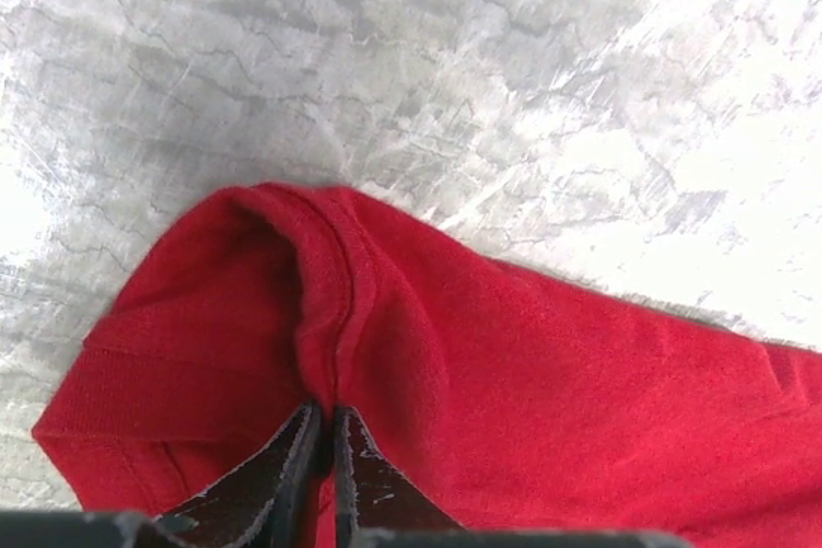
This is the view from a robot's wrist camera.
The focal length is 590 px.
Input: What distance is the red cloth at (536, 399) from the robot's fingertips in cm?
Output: Close to 6.7 cm.
